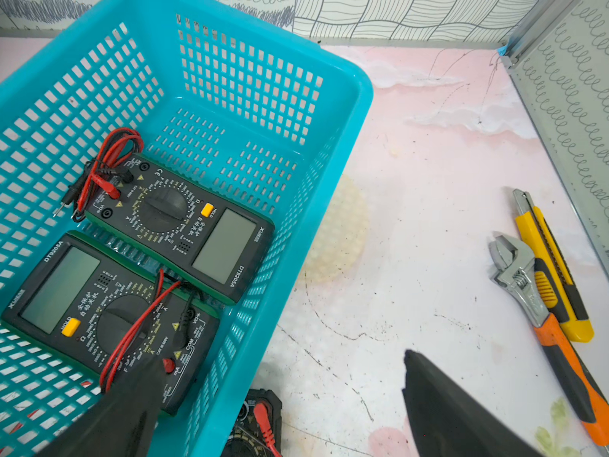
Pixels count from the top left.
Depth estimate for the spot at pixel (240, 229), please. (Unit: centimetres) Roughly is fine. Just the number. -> 25
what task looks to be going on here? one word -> Sorting
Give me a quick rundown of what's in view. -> A teal plastic basket on the left holds two multimeters with red and black leads, and another one is partly visible outside it near the bottom edge. On the right, an adjustable wrench and a yellow utility knife lie on a pale, scuffed pink-and-white surface. Dark gripper fingers show at the bottom of the frame.
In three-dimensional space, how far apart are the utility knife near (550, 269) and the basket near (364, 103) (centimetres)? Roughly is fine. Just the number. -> 26
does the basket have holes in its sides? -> Yes, it's perforated.
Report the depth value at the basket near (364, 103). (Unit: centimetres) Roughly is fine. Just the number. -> 22
